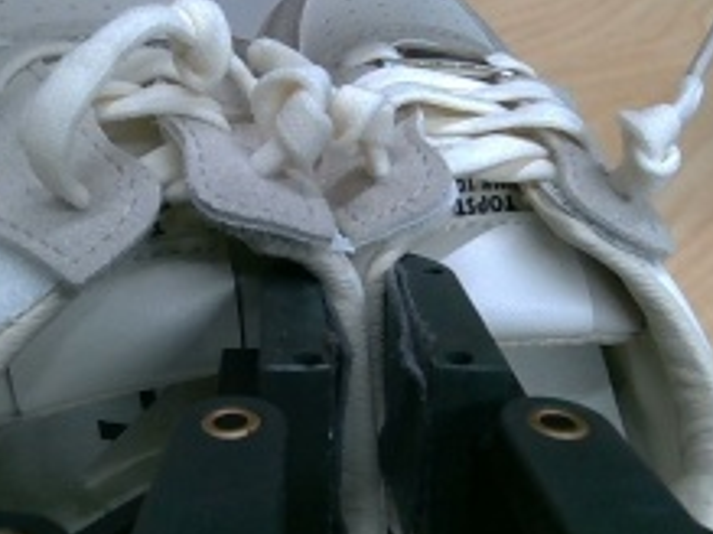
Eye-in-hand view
I want to know how far the spot at pixel x=460, y=340 is from the camera. Tell me briefly.

Approximately 8.1 centimetres.

Give the depth of the spot at pixel x=349, y=493 relative to the camera. Tell me briefly.

Somewhere near 8.7 centimetres.

From this vantage point, how far off is the spot at pixel x=131, y=53? Tell me briefly.

The spot at pixel x=131, y=53 sits about 9.4 centimetres away.

